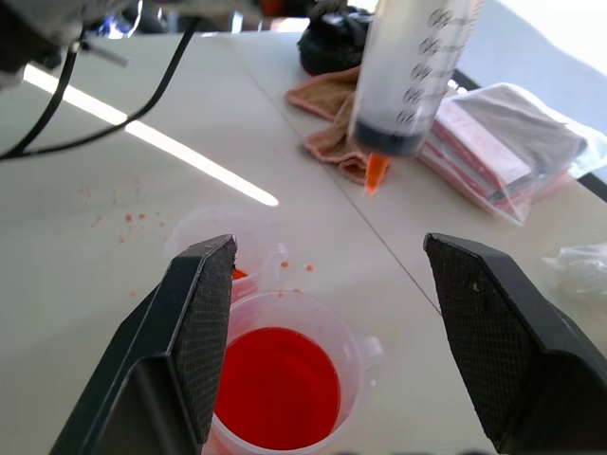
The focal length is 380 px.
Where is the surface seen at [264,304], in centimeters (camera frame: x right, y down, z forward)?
(-2.2, 5.0, 23.8)

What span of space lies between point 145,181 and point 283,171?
16.6 cm

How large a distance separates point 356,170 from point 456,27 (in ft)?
1.181

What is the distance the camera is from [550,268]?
0.444 m

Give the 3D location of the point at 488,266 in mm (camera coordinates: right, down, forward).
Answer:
(37, 8, 72)

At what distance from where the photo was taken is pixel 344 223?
1.440ft

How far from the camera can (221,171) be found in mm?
460

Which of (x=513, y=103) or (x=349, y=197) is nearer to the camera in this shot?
(x=349, y=197)

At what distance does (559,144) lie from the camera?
1.773ft

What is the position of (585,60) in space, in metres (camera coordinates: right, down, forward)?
(0.569, -0.331, 0.738)

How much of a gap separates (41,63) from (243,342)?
22.2 centimetres

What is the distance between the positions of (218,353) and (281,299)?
0.528 feet

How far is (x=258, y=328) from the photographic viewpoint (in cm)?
25.1

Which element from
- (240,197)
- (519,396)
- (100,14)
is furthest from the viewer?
(240,197)

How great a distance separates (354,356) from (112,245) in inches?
10.12

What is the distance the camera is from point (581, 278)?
398mm

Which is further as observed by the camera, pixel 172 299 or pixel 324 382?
pixel 324 382

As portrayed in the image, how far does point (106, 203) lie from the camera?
15.52 inches

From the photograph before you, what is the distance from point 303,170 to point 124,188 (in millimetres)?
216

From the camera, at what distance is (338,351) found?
0.252 metres

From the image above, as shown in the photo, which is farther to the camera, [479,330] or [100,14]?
[100,14]

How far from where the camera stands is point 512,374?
0.063 m

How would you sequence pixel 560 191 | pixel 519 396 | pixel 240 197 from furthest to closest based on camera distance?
pixel 560 191, pixel 240 197, pixel 519 396
